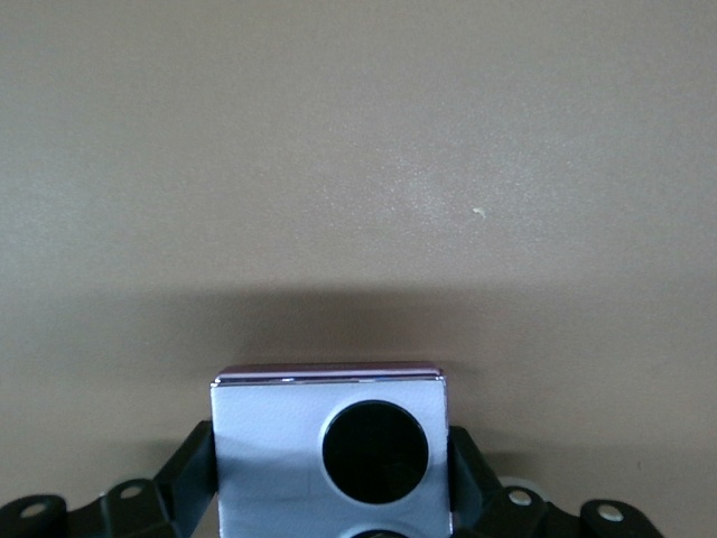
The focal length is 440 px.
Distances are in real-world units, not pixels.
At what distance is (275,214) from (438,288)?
60 mm

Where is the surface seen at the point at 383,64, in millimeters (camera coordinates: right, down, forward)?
(7, -69, 142)

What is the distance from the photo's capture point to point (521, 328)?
0.141m

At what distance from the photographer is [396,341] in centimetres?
14.4

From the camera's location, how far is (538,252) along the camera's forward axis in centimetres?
14.0

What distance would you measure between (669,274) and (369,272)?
96 mm

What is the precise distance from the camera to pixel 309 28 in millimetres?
143

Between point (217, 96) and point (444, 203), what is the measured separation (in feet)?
0.275

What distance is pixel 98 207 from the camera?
15.0cm

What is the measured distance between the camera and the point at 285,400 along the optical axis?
13.2 cm

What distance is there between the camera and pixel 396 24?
5.55 inches

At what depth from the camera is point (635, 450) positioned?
0.140 m

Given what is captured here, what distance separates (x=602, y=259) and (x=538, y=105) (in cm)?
5.4

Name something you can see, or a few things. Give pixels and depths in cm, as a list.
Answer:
- lavender-white flip phone (328,448): 13.0 cm

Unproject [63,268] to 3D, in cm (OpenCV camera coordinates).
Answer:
(-10.5, -0.2, 15.1)
